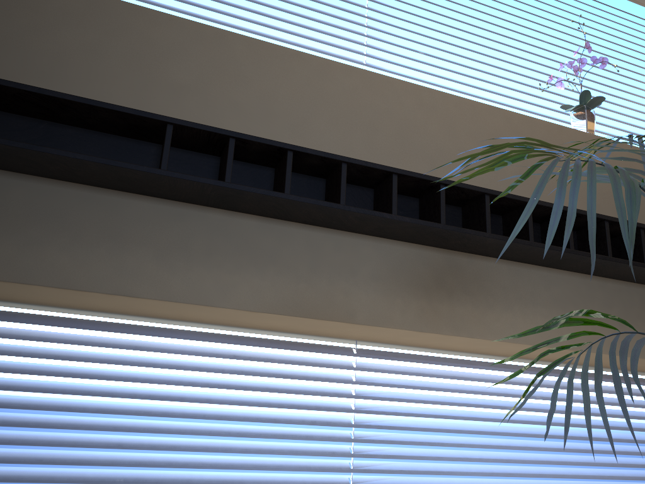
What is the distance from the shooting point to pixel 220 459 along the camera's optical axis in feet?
7.15

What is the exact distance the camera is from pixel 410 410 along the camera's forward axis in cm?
252

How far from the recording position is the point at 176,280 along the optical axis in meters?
1.94

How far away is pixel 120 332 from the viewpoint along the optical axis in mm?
2150

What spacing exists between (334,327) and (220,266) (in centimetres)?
53

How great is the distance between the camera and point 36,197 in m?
1.85

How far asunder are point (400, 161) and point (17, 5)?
156 cm

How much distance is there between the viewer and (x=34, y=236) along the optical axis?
71.3 inches

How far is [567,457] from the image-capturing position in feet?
9.05

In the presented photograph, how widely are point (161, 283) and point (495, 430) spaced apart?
171 centimetres

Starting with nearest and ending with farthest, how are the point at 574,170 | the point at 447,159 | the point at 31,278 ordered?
1. the point at 574,170
2. the point at 31,278
3. the point at 447,159

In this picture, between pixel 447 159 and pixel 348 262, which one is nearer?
pixel 348 262

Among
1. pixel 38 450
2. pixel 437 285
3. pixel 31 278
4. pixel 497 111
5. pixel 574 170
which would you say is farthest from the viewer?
pixel 497 111

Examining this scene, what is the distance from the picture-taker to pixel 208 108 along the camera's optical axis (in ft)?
7.06

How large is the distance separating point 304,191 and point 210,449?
106cm

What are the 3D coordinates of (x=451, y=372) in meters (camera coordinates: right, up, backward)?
(0.62, -0.55, -2.66)

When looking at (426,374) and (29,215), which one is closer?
(29,215)

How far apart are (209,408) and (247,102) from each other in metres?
1.23

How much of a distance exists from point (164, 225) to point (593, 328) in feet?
6.36

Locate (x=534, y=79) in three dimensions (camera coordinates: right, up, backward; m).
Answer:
(1.27, 1.07, -3.35)

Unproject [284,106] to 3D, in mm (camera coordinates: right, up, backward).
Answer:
(-155, 613, -2275)

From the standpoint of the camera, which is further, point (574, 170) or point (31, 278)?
point (31, 278)

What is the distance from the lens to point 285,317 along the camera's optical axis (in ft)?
6.85
